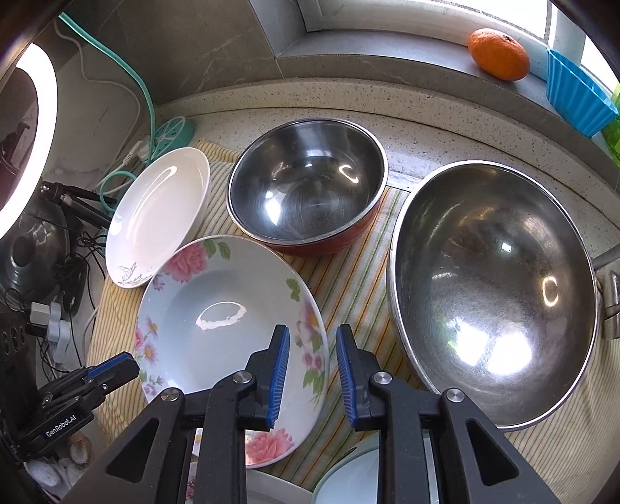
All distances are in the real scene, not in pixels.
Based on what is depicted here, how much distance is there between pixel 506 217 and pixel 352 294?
0.12m

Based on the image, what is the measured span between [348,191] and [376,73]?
0.588 ft

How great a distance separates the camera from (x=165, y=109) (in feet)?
1.28

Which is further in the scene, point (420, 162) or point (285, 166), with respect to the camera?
point (420, 162)

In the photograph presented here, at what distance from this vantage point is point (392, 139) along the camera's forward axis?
9.81 inches

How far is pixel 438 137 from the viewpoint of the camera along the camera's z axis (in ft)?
0.78

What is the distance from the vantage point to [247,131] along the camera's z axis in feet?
1.04

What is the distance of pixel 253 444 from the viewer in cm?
12.5

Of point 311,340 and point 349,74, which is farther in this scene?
point 349,74

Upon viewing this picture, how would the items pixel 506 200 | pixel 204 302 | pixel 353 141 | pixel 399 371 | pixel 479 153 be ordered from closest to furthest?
pixel 506 200 < pixel 399 371 < pixel 353 141 < pixel 204 302 < pixel 479 153

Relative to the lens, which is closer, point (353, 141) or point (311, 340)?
point (311, 340)

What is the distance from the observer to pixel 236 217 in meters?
0.15

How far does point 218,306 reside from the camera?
7.27 inches

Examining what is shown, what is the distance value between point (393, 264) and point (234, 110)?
0.39 meters

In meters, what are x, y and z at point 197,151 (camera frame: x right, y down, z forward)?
(-0.127, -0.116, 0.236)

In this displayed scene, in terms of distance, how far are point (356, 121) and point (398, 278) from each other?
0.825ft

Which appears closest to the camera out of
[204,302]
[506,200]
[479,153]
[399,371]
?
[506,200]

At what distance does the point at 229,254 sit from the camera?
0.17 m

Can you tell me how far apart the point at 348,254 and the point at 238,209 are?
0.09 meters

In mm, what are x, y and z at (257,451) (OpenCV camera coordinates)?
(-37, 134, 120)

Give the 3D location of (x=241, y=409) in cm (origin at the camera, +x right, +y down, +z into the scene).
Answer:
(-2.1, 4.7, 5.9)

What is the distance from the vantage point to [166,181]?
0.26 m

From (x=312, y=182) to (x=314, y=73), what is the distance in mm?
190
